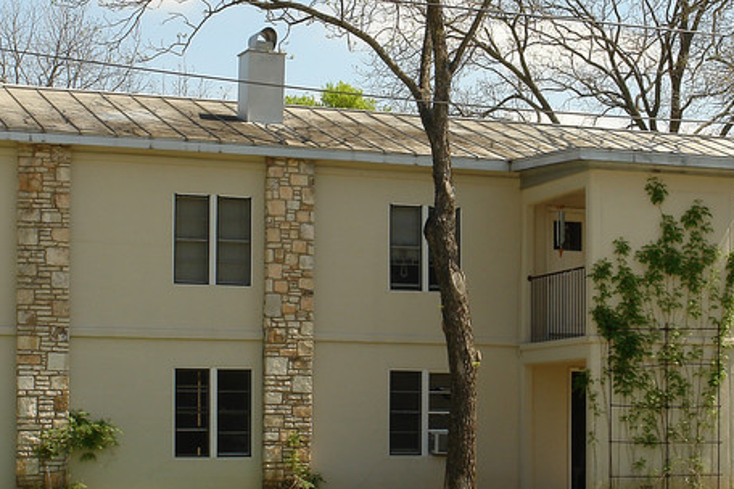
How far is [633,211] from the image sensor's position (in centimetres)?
2501

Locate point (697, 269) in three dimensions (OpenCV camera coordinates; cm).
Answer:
(531, 40, 2505)

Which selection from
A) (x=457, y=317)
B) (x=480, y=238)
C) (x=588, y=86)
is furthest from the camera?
(x=588, y=86)

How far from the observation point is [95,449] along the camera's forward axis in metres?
24.0

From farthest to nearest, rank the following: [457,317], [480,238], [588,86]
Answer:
[588,86] > [480,238] > [457,317]

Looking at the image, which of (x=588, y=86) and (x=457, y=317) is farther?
(x=588, y=86)

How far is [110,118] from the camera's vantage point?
2565cm

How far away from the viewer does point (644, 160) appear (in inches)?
973

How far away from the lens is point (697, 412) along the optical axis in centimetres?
2505

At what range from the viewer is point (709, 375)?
25.1 metres

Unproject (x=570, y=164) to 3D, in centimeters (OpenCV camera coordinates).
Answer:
(327, -128, 2514)

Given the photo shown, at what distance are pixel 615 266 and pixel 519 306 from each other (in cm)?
256

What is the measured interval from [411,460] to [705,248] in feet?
19.4

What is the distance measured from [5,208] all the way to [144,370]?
324 centimetres

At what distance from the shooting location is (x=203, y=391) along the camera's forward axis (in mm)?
24913

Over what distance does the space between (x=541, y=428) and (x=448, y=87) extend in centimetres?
717

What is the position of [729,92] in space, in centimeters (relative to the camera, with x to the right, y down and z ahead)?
(824, -345, 3544)

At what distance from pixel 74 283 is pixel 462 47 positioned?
695 cm

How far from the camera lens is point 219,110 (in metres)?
27.8

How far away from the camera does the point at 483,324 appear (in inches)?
1049

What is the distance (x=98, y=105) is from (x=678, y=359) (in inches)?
413
